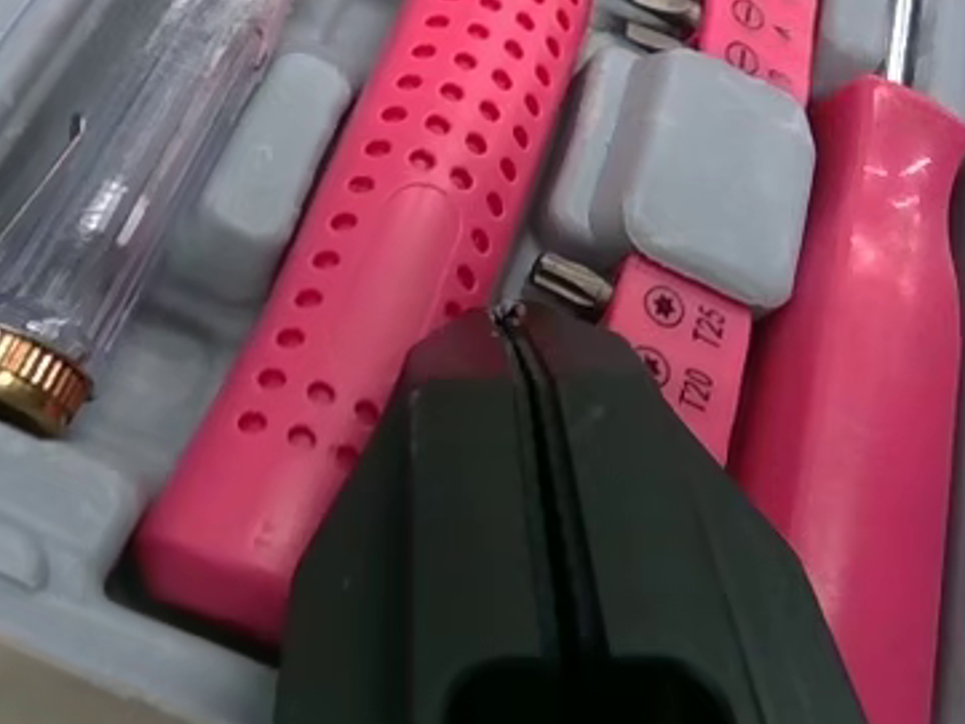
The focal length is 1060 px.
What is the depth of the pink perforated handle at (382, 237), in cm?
10.4
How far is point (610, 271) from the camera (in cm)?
11.5
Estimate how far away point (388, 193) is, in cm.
10.7
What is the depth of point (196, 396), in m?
0.102
